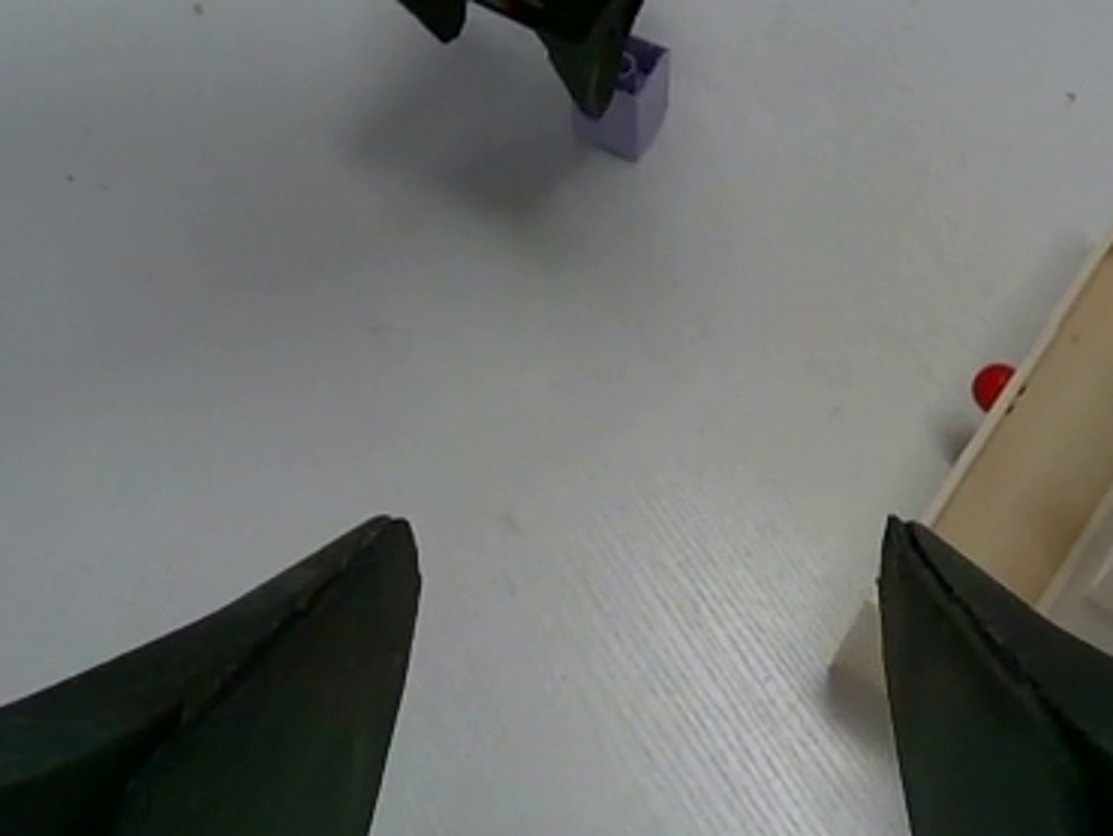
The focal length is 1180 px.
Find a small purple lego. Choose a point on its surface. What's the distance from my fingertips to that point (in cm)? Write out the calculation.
Where the fingertips would meet: at (645, 549), depth ≈ 14.9 cm
Small purple lego: at (624, 130), depth ≈ 50.4 cm
Forward = object depth − fingertip depth = 50.4 − 14.9 = 35.5 cm
Right of the fingertips ≈ -2.4 cm
Down from the fingertips ≈ -13.9 cm
Total distance = √(forward² + right² + down²) = √(35.5² + (-2.4)² + (-13.9)²) = 38.2 cm
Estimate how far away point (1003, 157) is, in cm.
52.7
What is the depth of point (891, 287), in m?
0.495
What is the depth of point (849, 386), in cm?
47.5
